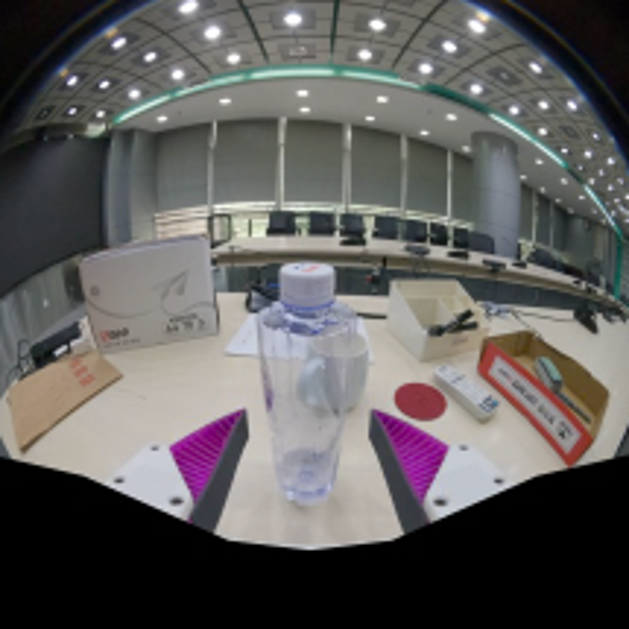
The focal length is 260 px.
Query: i need the depth for the table near (159,387)
Result: 0.37 meters
Query: Which is the closer of the two, the surface at (478,250) or the red disc near (419,402)?
Result: the red disc near (419,402)
Query: Compare the depth of the surface at (390,212) and the surface at (255,124). Which is farther?
Result: the surface at (390,212)
Query: Next, the distance between the table near (159,387) and the red disc near (419,402).
Result: 0.44 meters
Query: Depth reading at the surface at (501,179)?
Result: 3.03 meters
Query: What is the true 3D distance from the surface at (478,250) to the surface at (416,200)?
Result: 2.90 meters
Query: Give me the depth of the surface at (288,176).
Result: 4.65 meters
